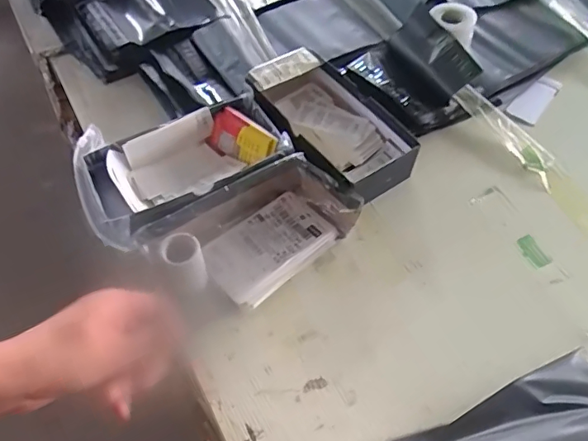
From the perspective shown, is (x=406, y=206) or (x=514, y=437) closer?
(x=514, y=437)

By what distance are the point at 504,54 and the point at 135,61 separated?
0.545 m

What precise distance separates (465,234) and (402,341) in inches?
6.25

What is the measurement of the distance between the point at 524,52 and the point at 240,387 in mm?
633

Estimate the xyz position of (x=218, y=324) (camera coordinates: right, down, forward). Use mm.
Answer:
(-77, 106, 518)

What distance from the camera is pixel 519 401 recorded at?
0.455 meters

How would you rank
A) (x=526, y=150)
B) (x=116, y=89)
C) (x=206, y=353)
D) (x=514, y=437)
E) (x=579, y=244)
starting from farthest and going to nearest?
(x=116, y=89) → (x=526, y=150) → (x=579, y=244) → (x=206, y=353) → (x=514, y=437)

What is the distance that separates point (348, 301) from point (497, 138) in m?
0.307

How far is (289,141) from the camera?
59.0 cm

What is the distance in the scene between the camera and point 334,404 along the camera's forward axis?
48.1 centimetres

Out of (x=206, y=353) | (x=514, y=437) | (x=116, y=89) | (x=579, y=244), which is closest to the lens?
(x=514, y=437)

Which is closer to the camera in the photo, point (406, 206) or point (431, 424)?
point (431, 424)

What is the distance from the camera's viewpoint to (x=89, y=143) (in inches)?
23.40

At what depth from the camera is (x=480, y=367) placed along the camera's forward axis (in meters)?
0.495

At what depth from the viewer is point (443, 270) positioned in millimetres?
568

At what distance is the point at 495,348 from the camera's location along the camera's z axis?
510 millimetres

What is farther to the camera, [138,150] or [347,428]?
[138,150]

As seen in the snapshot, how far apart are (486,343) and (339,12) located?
1.801ft

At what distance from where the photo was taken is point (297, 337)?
518mm

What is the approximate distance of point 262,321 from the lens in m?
0.524

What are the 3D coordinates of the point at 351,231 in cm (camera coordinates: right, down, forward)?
(6.6, 1.3, 58.6)

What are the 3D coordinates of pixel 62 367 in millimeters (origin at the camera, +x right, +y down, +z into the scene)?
(-148, 94, 326)

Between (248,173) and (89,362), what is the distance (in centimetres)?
28.4
